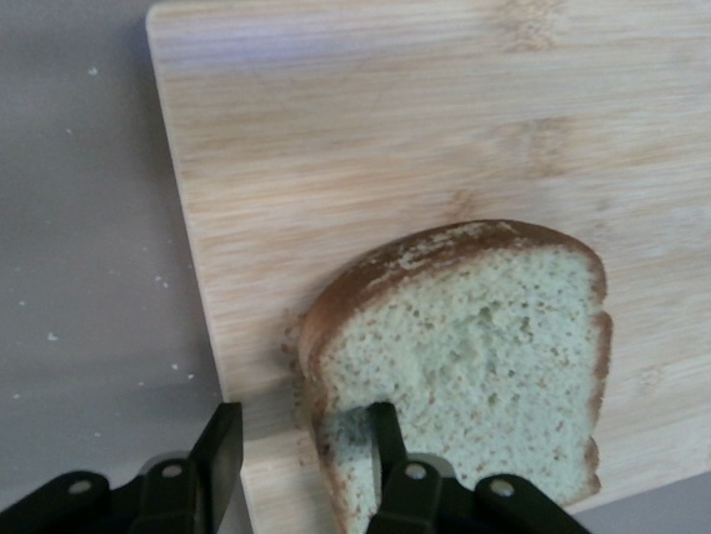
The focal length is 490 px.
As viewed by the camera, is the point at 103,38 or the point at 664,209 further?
the point at 664,209

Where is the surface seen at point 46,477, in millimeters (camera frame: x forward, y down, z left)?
(168, 74, 109)

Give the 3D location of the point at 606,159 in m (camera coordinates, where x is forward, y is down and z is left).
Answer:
(0.158, -0.035, -0.082)

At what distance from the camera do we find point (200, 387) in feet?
0.552

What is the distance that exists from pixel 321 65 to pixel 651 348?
0.182 m

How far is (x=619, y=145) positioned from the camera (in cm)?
15.7

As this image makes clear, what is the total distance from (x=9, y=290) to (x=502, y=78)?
0.505 ft

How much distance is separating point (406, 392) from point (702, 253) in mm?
133

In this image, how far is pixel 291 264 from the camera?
142 mm

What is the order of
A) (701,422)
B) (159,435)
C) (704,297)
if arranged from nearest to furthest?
(159,435)
(704,297)
(701,422)

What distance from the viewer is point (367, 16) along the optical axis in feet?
0.391

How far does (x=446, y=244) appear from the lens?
0.143 m

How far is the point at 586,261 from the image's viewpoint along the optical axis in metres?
0.150

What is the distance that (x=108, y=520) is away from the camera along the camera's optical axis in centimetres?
10.5

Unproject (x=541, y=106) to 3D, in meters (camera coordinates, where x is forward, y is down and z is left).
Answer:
(0.143, -0.047, -0.055)

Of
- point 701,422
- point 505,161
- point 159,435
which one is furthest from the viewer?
point 701,422

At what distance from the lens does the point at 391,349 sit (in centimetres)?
14.5

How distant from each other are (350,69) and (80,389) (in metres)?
0.132

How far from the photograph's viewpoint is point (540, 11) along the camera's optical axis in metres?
0.131

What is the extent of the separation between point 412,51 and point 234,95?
0.048 metres

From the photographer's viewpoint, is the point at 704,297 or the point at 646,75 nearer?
the point at 646,75

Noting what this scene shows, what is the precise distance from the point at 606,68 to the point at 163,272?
14.7 cm

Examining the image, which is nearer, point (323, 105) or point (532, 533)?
point (532, 533)
